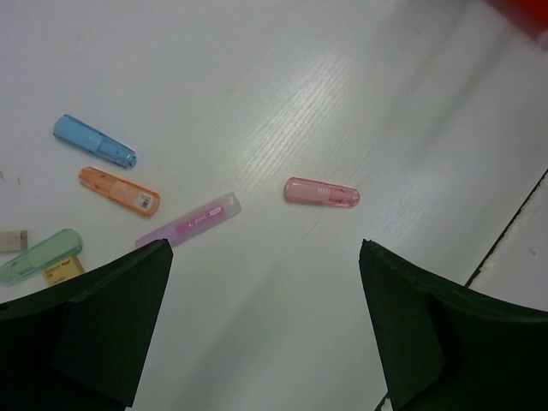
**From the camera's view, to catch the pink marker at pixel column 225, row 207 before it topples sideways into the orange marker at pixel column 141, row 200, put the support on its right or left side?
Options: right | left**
left

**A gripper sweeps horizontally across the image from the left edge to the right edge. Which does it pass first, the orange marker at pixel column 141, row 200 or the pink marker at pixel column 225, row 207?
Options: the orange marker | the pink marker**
the orange marker

